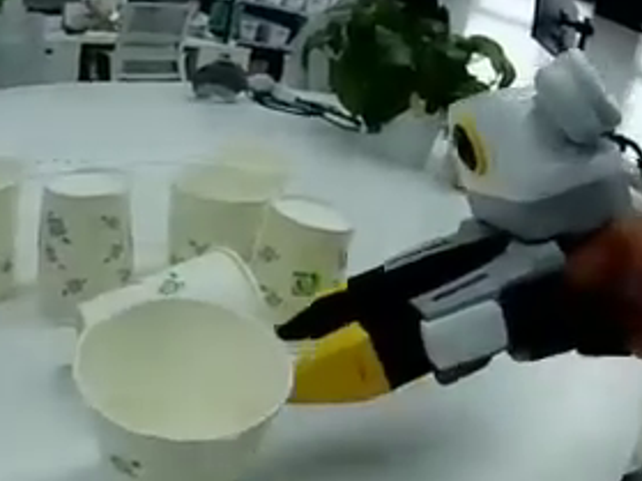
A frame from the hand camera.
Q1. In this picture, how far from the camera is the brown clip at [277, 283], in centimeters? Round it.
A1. not in the image

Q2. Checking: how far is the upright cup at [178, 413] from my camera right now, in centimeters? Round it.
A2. approximately 18 cm

